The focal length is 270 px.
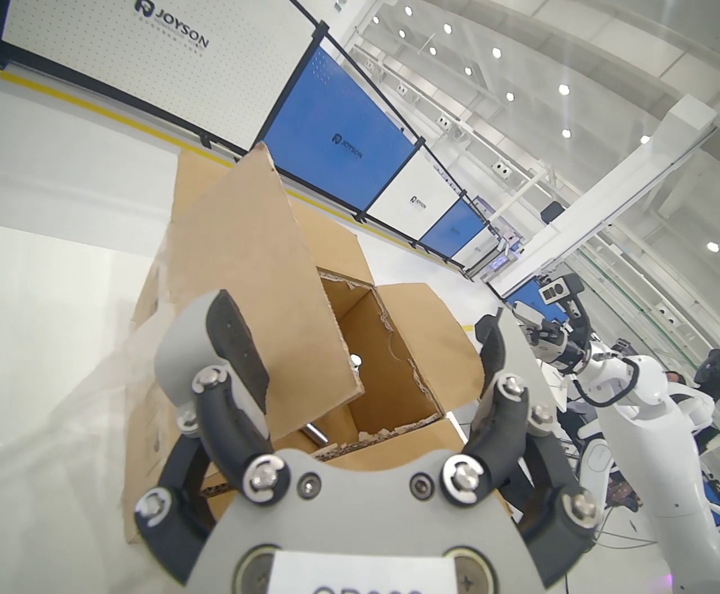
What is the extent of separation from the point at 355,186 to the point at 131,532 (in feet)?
10.08

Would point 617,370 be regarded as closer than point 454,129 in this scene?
Yes

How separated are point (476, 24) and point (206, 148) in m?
9.39

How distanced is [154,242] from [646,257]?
10.72 metres

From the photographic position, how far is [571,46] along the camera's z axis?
5738 mm

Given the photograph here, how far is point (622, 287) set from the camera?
7454 millimetres

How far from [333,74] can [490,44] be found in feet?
28.02

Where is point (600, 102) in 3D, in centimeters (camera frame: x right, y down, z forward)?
(579.9, -487.3, 611.1)

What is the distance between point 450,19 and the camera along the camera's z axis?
23.827 ft

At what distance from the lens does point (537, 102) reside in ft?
24.87

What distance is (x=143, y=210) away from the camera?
1199 millimetres

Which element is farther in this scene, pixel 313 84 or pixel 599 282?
pixel 599 282

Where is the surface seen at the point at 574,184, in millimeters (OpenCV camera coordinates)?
(5835, -3214, 7333)

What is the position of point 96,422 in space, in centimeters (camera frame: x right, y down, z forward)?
(-25.9, 11.9, 23.8)

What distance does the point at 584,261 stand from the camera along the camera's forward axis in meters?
7.72

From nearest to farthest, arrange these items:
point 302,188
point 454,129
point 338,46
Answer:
point 338,46 < point 302,188 < point 454,129

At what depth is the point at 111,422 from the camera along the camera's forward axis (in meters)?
0.24

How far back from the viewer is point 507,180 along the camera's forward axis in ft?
26.88

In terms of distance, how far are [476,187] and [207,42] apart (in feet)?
27.97

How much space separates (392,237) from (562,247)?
17.279ft

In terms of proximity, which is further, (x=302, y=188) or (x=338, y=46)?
(x=302, y=188)

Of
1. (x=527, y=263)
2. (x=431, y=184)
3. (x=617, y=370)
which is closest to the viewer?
(x=617, y=370)

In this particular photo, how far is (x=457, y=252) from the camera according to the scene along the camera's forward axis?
5368 millimetres
